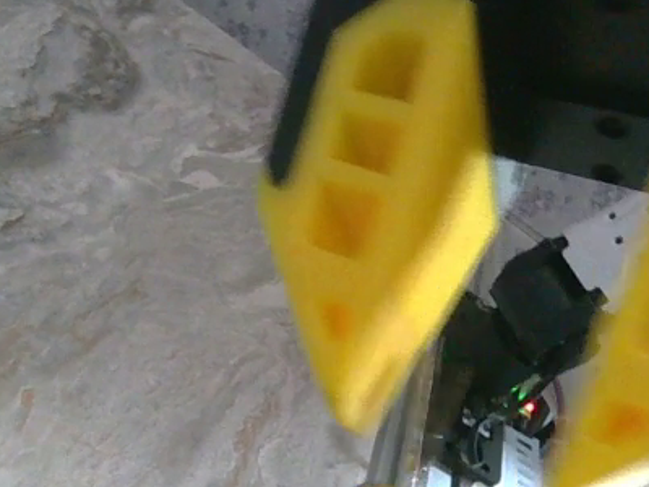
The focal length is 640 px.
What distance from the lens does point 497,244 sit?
28.21 inches

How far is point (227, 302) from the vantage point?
45.3 cm

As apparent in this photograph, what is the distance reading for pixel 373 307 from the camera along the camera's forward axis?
8.9 centimetres

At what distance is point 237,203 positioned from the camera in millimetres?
527

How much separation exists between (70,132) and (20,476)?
25.7 centimetres

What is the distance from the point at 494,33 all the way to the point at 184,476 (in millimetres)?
319

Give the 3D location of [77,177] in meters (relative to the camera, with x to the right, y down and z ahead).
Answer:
(-0.167, -0.044, 0.457)

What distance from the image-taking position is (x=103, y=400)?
0.359 m

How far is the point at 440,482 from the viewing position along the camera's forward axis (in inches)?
17.52

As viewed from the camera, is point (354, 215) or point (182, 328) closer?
point (354, 215)

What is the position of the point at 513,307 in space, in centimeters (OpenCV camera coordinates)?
(14.1, 4.8, 46.2)

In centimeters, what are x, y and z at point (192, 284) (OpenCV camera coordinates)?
(-8.9, 2.9, 44.7)

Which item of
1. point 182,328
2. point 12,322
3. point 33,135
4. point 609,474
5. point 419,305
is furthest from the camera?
point 33,135

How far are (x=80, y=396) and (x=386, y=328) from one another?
30.7cm

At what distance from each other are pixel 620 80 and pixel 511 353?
0.400 metres

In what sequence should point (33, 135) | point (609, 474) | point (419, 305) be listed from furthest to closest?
1. point (33, 135)
2. point (419, 305)
3. point (609, 474)

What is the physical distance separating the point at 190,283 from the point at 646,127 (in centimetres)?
37.0

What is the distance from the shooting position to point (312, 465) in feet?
1.313

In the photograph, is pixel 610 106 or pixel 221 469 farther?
pixel 221 469

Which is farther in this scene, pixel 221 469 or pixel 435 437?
pixel 435 437

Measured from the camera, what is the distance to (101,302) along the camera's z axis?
401 millimetres

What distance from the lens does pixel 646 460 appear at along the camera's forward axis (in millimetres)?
72

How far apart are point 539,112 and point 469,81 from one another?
0.118 ft
